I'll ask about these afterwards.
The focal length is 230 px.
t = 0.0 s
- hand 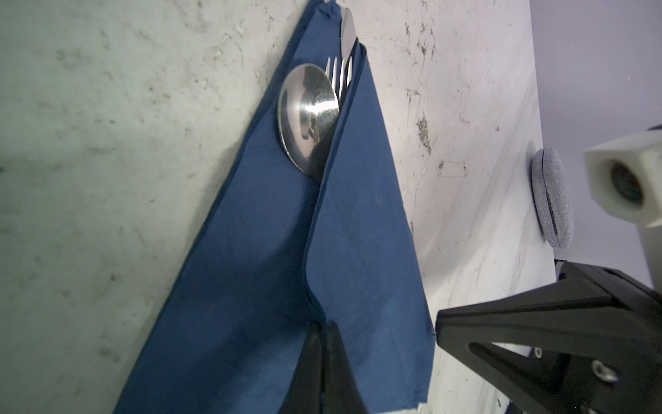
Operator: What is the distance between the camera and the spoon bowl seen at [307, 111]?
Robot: Somewhere near 0.110 m.
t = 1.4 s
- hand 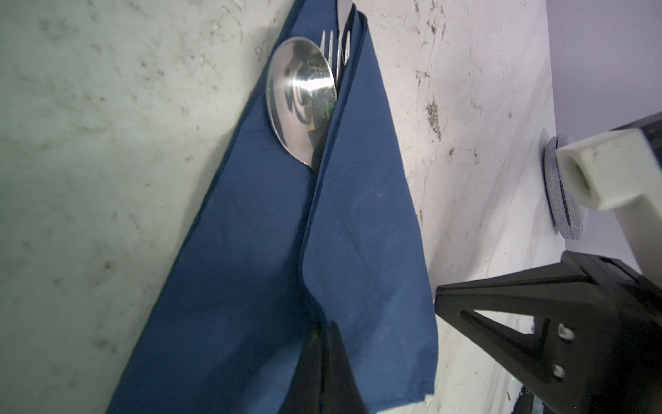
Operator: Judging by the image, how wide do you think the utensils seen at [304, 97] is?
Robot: I'd put it at 0.032 m.
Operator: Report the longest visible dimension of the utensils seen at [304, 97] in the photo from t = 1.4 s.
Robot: Best guess, 0.048 m.
